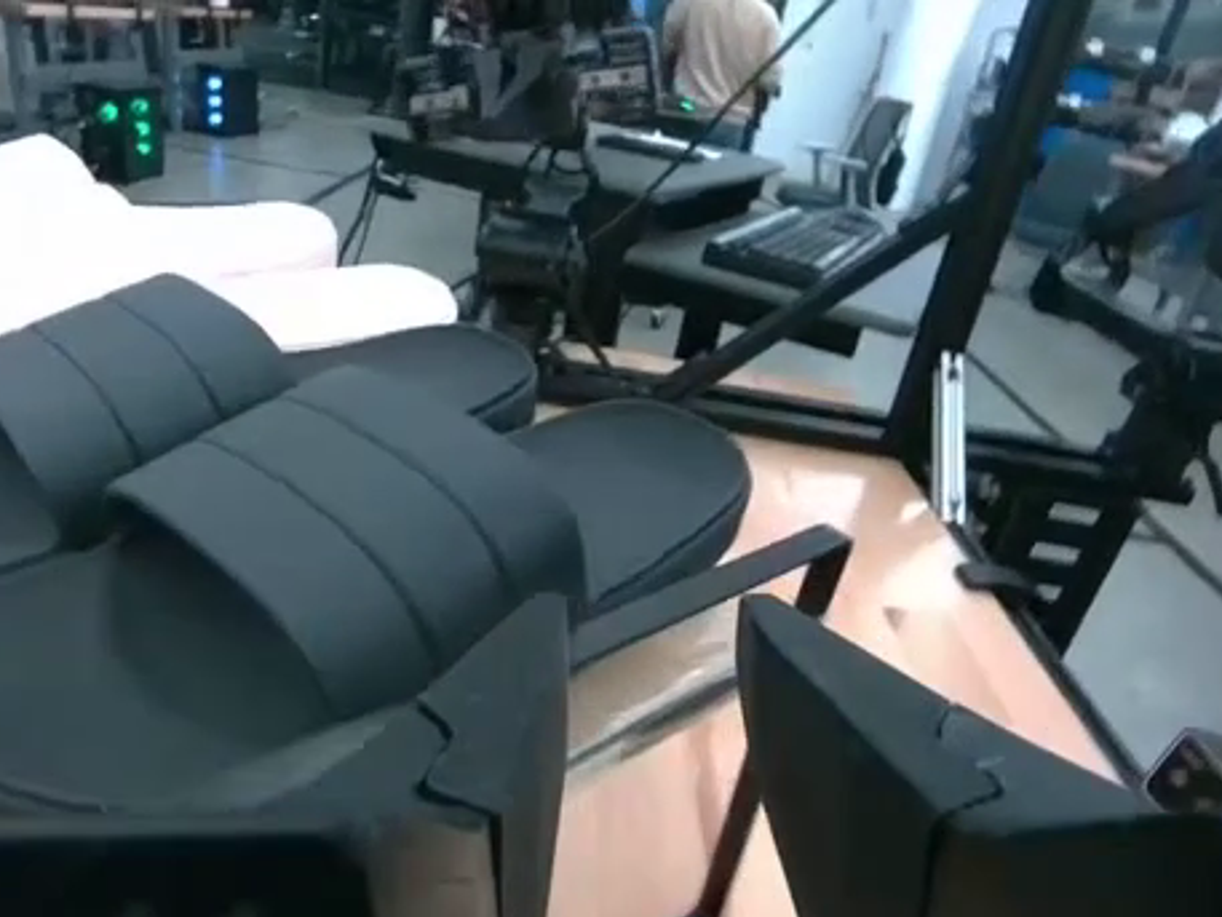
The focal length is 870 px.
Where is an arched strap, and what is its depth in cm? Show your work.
Location: (105, 383)
Edges: (12, 444), (221, 300)
Apparent span = √((221 - 12)² + (444 - 300)²) = 254 px
True span ≈ 7.2 cm
Distance from the camera = focal length × true span / apparent span = 870 × 7.2 / 254 = 24.7 cm
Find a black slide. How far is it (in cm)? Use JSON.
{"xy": [145, 667], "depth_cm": 18.7}
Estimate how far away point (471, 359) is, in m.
0.33
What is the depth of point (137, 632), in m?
0.20
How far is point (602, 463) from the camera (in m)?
0.29
